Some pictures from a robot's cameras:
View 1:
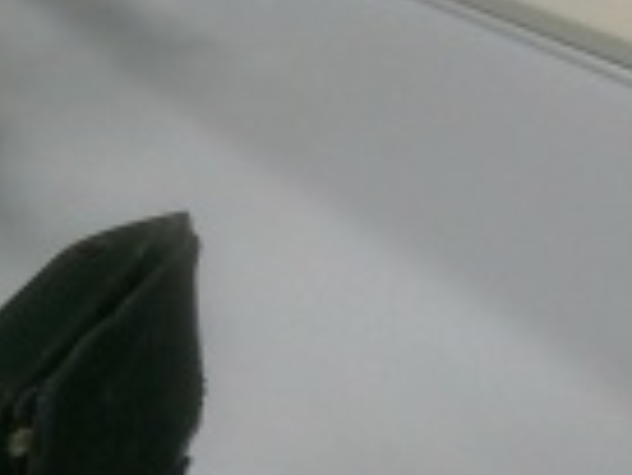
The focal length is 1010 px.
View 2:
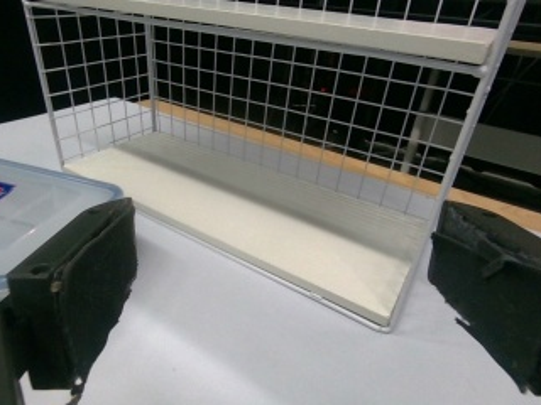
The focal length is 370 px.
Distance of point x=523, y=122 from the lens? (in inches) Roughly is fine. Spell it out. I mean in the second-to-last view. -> eleven inches
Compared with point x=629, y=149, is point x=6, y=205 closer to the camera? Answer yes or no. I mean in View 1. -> no
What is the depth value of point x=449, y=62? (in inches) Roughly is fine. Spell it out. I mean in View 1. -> twelve inches
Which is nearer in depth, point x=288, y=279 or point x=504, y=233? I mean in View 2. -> point x=504, y=233
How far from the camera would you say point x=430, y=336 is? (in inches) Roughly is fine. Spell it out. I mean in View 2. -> eleven inches
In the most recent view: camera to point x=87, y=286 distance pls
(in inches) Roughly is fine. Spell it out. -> three inches
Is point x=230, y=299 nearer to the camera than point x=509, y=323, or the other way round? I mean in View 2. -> point x=509, y=323
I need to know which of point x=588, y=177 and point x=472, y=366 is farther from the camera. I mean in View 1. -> point x=588, y=177
